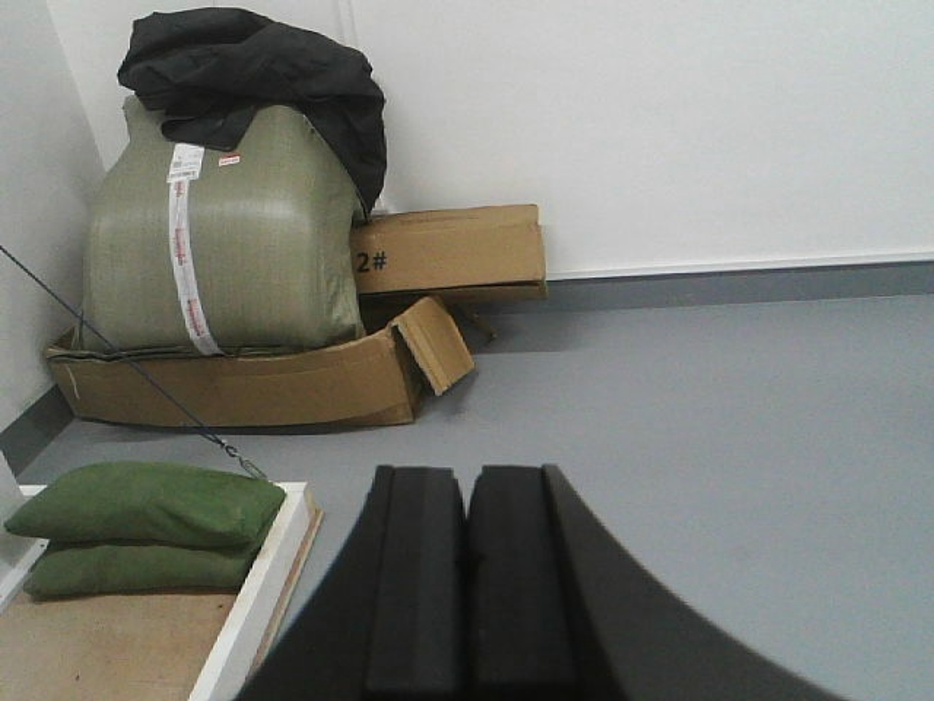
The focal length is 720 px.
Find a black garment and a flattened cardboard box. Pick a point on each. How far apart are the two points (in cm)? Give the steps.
Black garment: pixel (263, 73), depth ≈ 163.7 cm
Flattened cardboard box: pixel (263, 383), depth ≈ 164.7 cm
Offset in the image plane ≈ 69.8 cm
Depth offset = 164.7 - 163.7 = 1.0 cm
Total distance = sqrt(offset in the image plane^2 + depth offset^2) = sqrt(69.8^2 + 1.0^2) = 69.8 cm
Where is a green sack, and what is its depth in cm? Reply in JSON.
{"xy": [219, 241], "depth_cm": 155.1}
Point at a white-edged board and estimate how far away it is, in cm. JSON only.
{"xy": [270, 584], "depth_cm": 124.0}
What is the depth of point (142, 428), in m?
1.850
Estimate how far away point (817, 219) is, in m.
1.932
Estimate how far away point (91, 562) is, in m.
1.307
